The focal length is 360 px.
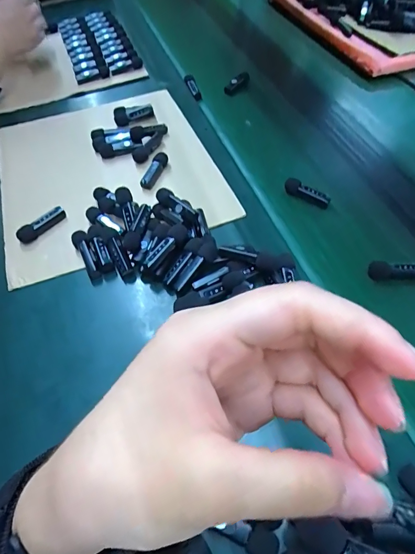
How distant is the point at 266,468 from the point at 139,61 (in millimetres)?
787

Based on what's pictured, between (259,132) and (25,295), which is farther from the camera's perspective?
(259,132)

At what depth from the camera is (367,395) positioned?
0.364 feet

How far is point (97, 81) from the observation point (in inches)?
27.20

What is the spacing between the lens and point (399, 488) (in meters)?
0.28

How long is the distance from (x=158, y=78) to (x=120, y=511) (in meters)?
0.74

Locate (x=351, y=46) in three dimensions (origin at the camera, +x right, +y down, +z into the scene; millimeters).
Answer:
(299, -478, 749)

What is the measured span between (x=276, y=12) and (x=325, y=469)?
1.37 meters

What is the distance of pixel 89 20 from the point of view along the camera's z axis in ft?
2.63

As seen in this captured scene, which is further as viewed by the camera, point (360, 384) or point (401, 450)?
point (401, 450)

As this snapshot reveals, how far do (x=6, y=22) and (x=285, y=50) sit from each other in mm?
878

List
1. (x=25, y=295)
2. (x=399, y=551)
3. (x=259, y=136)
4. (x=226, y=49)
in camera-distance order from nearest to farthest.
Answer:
(x=399, y=551) → (x=25, y=295) → (x=259, y=136) → (x=226, y=49)

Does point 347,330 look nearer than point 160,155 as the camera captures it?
Yes

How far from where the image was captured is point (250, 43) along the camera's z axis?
1.23 meters

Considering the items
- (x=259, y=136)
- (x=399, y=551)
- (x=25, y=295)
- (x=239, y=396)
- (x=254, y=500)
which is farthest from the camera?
(x=259, y=136)

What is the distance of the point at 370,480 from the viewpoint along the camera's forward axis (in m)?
0.10

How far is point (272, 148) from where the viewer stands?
1.839ft

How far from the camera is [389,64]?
696 mm

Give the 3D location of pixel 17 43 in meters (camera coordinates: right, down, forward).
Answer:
(-0.358, -0.438, 0.678)

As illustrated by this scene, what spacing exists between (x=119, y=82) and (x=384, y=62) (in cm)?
51.3

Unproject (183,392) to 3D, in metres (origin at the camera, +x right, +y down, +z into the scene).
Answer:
(-0.007, 0.033, 0.104)

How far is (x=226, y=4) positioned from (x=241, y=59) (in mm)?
174

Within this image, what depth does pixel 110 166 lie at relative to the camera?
0.55 meters
